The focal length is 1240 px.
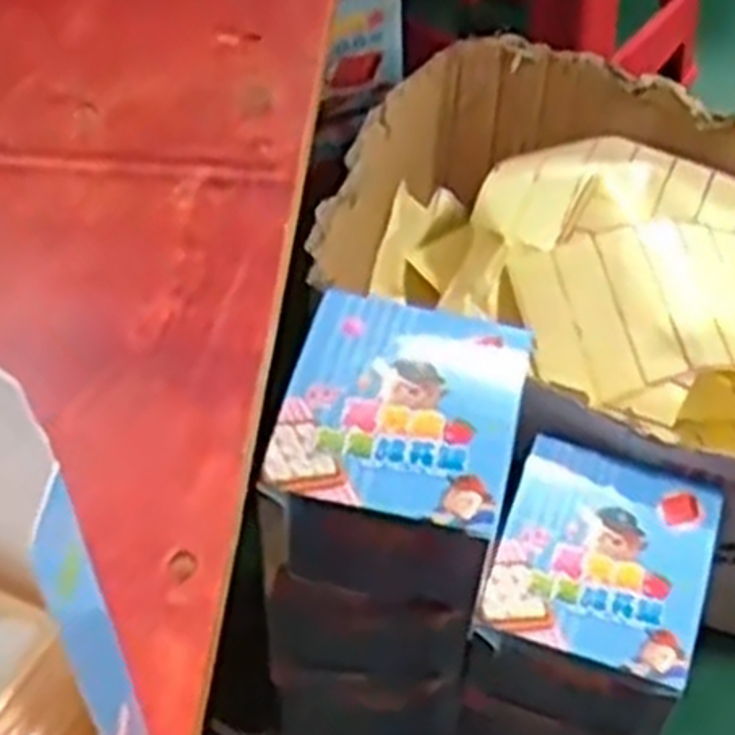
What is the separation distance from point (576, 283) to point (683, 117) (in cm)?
21.6

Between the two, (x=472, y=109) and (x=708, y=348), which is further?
(x=472, y=109)

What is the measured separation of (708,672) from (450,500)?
471mm

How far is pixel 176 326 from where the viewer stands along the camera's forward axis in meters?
0.450

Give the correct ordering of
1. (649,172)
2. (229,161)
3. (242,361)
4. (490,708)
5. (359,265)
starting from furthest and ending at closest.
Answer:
(649,172), (359,265), (490,708), (229,161), (242,361)

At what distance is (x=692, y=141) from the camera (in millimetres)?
1184

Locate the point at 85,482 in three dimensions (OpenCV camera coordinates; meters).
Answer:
(-0.091, 0.037, 0.409)

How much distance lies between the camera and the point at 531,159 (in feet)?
3.938

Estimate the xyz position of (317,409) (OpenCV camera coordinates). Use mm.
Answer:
(-31, 26, 777)

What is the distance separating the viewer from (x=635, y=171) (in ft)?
3.888

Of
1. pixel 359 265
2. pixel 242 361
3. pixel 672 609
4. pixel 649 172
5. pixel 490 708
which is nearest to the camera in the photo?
pixel 242 361

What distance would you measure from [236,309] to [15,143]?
0.433ft

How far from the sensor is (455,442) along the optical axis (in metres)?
0.760

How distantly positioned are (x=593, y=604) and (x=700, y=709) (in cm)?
31.0

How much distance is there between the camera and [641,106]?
1183 millimetres

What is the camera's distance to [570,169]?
1192 mm

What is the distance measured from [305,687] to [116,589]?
598mm

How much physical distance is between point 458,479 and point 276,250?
1.035 ft

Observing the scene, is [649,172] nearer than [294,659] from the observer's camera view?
No

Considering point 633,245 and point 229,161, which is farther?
point 633,245

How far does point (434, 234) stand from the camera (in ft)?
4.087

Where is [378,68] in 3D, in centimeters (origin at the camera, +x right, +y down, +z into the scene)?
(1.1, -27.6, 113.5)

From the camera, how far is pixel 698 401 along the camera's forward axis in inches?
40.70
